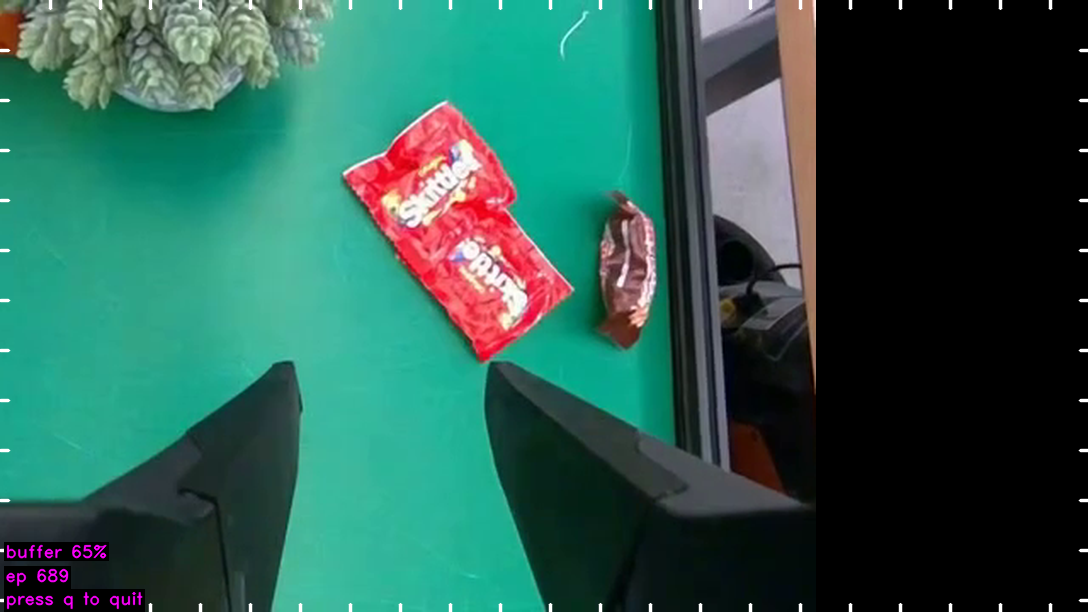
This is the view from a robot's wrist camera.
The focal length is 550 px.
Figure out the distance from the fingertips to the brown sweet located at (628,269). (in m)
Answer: 0.268 m
